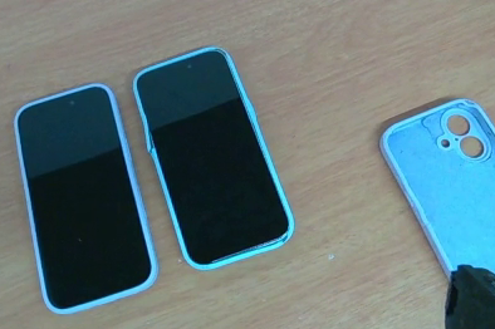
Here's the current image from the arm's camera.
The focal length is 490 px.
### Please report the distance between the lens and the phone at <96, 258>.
32.0 cm

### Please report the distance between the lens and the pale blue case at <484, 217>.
32.5 cm

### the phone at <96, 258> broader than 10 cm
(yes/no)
No

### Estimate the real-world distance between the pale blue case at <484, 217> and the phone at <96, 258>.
25.8 cm

